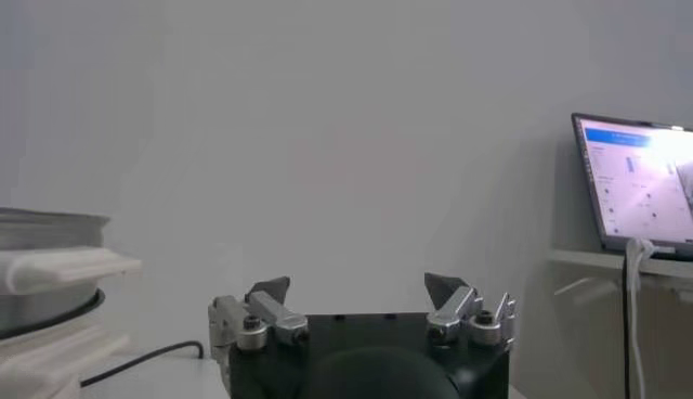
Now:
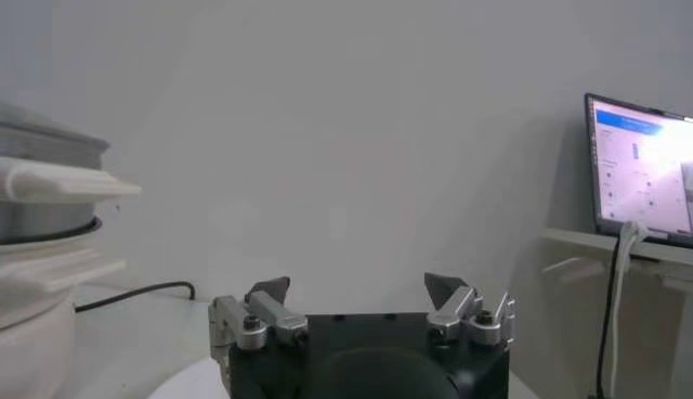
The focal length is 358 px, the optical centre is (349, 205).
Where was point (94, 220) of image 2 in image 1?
[97, 295]
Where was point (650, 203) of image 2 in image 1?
[653, 214]
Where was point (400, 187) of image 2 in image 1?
[400, 223]
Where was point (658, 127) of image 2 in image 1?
[649, 138]
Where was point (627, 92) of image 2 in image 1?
[612, 108]
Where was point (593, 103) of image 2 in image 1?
[581, 122]
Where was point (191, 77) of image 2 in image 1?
[187, 138]
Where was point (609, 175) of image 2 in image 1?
[607, 191]
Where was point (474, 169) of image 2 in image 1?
[472, 198]
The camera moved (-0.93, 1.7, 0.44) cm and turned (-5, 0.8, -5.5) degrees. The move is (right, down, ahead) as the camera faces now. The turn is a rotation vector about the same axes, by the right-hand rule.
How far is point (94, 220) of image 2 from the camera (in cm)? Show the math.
Same point in image 1: (97, 295)
Lens distortion: small
Without the rotation = (97, 295) rotated by (5, -0.8, 5.5) degrees = (87, 239)
Shift in y = 239 − 220 = 19 px
Pixels from centre = 239 − 205 = 34 px
Depth = (focal length × move down − pixels from centre × move ahead) ÷ shift = (358 × 1.7 − 34 × 0.44) ÷ 19 = (608.6 − 14.96) ÷ 19 = 593.64 ÷ 19 = 31.2 cm
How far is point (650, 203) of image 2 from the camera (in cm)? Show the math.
Same point in image 1: (653, 214)
Lens distortion: small
Without the rotation = (653, 214) rotated by (5, -0.8, 5.5) degrees = (643, 211)
Shift in y = 211 − 203 = 8 px, too small to triangulate
Depth by eye ≈ 63.8 cm
